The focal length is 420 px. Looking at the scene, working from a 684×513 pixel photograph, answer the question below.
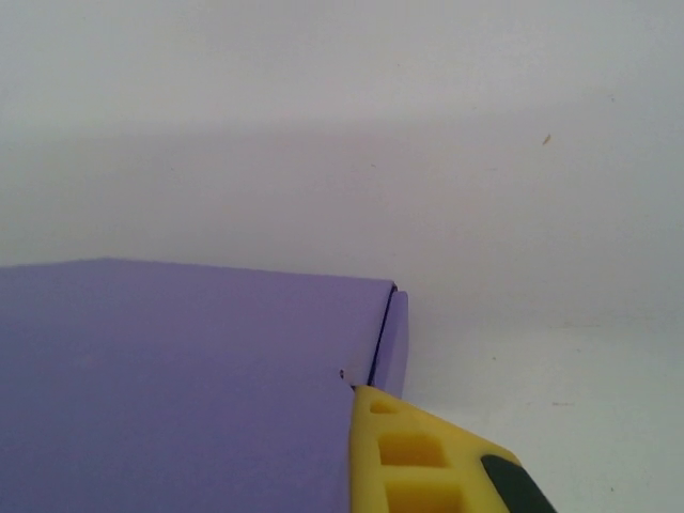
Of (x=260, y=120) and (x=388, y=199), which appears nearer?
(x=388, y=199)

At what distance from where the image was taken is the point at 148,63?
0.823ft

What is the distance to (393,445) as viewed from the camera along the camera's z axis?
0.236ft

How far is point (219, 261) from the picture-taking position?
8.31 inches

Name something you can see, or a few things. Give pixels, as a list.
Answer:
- paper box (182,374)

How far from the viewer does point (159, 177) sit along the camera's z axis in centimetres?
23.0

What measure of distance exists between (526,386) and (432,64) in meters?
0.163

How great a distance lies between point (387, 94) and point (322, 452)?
19.1 centimetres

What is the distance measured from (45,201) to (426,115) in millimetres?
221

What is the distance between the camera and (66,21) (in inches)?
10.69

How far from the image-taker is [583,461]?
0.163 metres

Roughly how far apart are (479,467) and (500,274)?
136 millimetres

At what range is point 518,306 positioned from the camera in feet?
0.594

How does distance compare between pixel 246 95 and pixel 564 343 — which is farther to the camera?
pixel 246 95

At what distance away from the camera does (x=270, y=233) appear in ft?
0.688

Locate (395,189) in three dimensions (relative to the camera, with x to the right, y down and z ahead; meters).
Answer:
(0.025, -0.032, 0.204)

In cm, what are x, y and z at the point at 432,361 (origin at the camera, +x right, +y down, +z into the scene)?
(3.8, 4.6, 18.2)

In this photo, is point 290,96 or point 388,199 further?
point 290,96
